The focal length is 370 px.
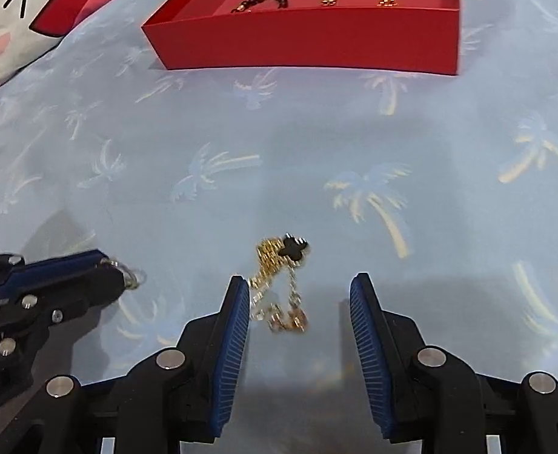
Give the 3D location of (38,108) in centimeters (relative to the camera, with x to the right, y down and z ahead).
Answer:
(-26.5, -12.2, 33.3)

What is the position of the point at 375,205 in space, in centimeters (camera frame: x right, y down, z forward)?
(4.3, -0.9, 16.3)

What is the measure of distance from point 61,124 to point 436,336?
0.330 metres

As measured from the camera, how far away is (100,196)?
21.4cm

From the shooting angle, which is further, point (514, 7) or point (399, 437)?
point (514, 7)

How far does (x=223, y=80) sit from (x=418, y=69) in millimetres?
139

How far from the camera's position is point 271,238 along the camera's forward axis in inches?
6.55

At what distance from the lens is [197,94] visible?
10.04 inches

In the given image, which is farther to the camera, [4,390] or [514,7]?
[514,7]

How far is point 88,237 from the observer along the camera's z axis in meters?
0.194

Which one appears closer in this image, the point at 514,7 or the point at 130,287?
the point at 130,287

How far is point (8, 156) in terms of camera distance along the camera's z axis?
28.8cm

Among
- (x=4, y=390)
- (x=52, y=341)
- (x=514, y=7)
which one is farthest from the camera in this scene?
(x=514, y=7)

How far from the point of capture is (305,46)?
0.227 metres

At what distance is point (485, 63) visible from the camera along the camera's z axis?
201 mm

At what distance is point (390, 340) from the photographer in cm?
8.6

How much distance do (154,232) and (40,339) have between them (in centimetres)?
8.4

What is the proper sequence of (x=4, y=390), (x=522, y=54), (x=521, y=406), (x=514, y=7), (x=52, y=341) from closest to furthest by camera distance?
(x=521, y=406)
(x=4, y=390)
(x=52, y=341)
(x=522, y=54)
(x=514, y=7)

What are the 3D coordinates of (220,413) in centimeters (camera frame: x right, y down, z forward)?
(-1.3, 4.0, 7.2)

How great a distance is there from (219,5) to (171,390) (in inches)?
14.65

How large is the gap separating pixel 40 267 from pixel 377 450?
151 millimetres

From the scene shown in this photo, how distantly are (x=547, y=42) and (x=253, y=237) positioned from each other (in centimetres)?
25.0

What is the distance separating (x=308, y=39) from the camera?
222mm
